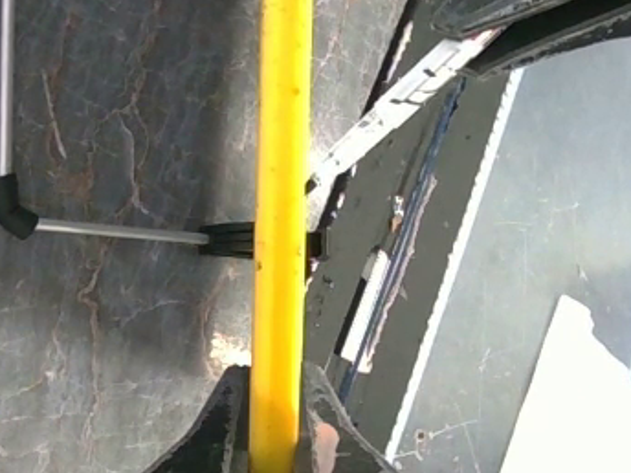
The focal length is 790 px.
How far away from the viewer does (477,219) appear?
55.5 centimetres

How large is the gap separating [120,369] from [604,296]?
523mm

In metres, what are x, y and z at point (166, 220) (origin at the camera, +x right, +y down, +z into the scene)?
(-0.067, -0.007, 0.352)

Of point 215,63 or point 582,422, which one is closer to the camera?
point 215,63

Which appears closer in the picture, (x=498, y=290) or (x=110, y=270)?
(x=110, y=270)

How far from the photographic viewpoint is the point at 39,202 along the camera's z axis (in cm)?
30.5

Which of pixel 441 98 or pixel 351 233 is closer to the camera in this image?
pixel 351 233

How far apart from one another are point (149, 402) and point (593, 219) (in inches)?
19.07

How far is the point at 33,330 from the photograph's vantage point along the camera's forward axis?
0.304m

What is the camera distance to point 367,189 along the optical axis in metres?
0.463

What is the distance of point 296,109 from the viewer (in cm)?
10.4

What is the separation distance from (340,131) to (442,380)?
187mm

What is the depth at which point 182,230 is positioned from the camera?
36.0 centimetres

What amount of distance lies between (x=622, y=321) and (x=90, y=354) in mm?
589

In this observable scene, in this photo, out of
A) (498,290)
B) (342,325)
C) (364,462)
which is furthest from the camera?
(498,290)

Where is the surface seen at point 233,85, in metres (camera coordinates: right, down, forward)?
(-0.039, -0.072, 0.383)

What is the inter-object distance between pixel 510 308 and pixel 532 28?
387 mm

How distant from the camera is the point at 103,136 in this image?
0.328m

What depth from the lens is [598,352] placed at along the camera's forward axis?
715mm

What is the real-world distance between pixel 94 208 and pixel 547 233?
16.40 inches

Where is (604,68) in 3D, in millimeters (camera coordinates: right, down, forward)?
(252, -146, 713)

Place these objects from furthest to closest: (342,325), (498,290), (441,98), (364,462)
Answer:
(498,290)
(441,98)
(342,325)
(364,462)

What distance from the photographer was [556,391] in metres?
0.653
